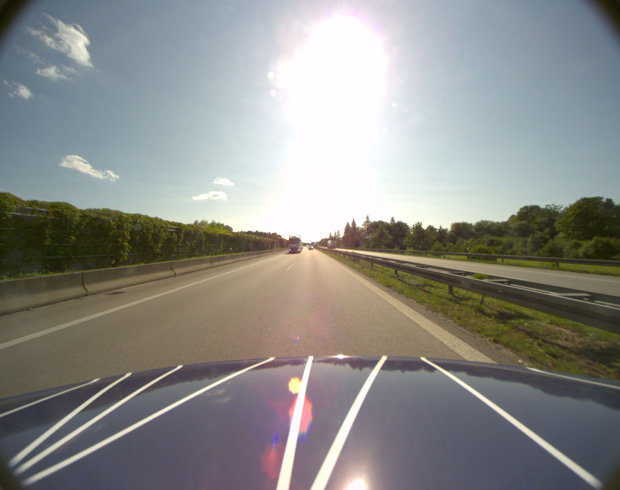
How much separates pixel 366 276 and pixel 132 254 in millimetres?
12905

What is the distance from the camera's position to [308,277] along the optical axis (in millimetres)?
11155

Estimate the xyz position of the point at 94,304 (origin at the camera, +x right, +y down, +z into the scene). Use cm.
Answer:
(-704, 184, 707)

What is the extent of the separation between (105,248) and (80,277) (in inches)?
145

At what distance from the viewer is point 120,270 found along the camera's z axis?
369 inches

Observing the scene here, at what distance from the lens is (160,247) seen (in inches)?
548

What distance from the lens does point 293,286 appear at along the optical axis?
9027 mm

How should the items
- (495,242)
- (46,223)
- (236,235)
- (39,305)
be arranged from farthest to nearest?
(495,242), (236,235), (46,223), (39,305)

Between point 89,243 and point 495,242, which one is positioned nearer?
point 89,243

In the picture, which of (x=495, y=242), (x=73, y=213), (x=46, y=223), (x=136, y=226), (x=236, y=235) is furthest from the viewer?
(x=495, y=242)

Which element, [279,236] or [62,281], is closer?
[62,281]

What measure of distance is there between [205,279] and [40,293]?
19.7 feet

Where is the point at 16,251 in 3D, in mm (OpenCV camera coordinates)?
(-10093, 131, 7457)

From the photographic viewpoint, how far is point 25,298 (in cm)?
615

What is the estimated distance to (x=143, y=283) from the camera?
10278 millimetres

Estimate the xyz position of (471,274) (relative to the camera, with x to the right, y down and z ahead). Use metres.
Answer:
(8.72, 1.47, 11.88)

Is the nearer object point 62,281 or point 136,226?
point 62,281

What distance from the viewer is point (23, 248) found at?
24.3ft

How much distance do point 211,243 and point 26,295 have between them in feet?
51.3

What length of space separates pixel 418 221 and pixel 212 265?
3698 cm

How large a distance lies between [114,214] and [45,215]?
2.98m

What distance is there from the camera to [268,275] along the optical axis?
12533 millimetres

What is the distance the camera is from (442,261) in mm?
21103
